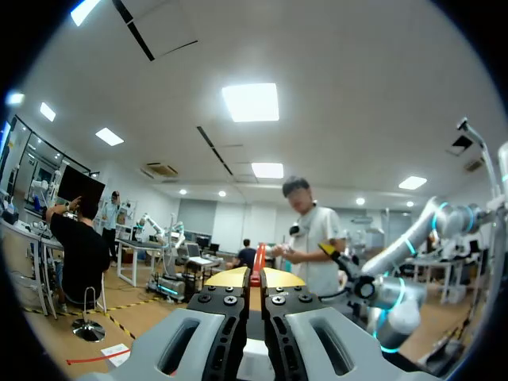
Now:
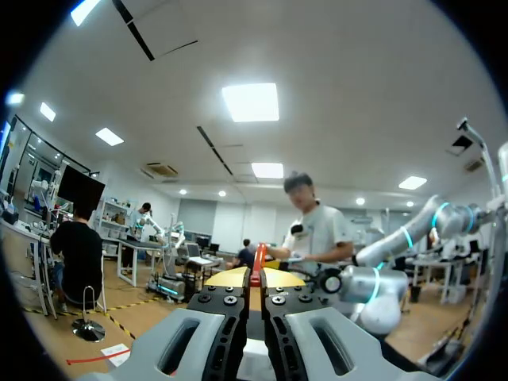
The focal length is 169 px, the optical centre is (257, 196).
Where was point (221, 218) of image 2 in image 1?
[221, 218]
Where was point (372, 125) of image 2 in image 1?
[372, 125]
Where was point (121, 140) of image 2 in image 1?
[121, 140]
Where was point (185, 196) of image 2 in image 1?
[185, 196]
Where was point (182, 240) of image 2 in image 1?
[182, 240]
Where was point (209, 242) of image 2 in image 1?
[209, 242]
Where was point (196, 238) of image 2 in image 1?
[196, 238]
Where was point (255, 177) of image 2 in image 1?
[255, 177]
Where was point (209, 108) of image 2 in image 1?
[209, 108]
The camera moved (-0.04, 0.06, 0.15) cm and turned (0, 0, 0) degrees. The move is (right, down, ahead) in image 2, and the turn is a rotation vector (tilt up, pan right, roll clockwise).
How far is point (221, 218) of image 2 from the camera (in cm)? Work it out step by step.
Same point in image 1: (221, 218)
Lens distortion: small
With the camera's turn undone = (221, 218) rotated by (0, 0, 0) degrees = (221, 218)
Parallax in x = 221 - 221 = 0 px, too small to triangulate
Depth: about 532.5 cm
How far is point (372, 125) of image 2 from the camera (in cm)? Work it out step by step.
Same point in image 1: (372, 125)
Lens distortion: too large to triangulate
Depth: about 177.6 cm
